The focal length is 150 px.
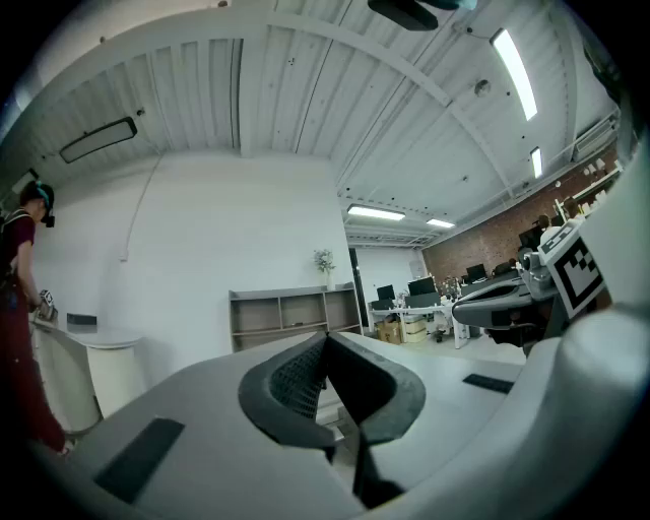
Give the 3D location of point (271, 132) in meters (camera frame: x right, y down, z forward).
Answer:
(-0.605, -1.432, 1.387)

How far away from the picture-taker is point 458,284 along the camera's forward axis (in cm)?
240.6

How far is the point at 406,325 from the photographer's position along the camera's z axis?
3215 mm

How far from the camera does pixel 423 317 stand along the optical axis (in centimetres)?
323.6

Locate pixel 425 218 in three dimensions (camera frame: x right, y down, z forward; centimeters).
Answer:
(268.5, -109.6, 365.5)

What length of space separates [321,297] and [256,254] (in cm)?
62.2

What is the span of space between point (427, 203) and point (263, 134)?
364.5cm

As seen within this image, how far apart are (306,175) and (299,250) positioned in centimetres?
93.1

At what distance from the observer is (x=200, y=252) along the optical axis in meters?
1.016

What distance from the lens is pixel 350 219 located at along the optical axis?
3.552 m

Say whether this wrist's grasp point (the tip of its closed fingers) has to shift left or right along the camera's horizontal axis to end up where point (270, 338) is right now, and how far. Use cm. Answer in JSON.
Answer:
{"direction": "left", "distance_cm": 41.0}

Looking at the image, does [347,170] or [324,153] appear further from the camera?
[347,170]

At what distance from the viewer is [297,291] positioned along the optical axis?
47.15 inches

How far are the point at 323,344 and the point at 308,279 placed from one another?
118.7 cm

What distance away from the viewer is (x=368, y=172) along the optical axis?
2.214 m

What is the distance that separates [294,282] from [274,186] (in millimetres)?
984

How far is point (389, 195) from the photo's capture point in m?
2.853

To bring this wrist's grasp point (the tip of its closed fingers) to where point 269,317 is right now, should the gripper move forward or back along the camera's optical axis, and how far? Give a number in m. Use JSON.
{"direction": "forward", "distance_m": 0.962}

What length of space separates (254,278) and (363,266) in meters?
3.800

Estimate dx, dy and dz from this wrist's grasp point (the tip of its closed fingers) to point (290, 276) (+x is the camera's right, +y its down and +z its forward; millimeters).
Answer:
(-288, 88, 1115)

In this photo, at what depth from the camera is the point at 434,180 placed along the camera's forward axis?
7.964 feet

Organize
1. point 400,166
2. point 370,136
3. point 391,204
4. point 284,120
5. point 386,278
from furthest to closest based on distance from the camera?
point 386,278 → point 391,204 → point 400,166 → point 370,136 → point 284,120

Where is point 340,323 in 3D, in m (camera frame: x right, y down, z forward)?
(0.130, 0.546, 1.245)

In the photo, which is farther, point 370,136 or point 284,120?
point 370,136

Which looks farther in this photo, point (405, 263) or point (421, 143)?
point (405, 263)

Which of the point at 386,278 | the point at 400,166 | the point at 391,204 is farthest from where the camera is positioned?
the point at 386,278

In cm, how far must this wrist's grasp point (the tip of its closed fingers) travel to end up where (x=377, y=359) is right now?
4.7
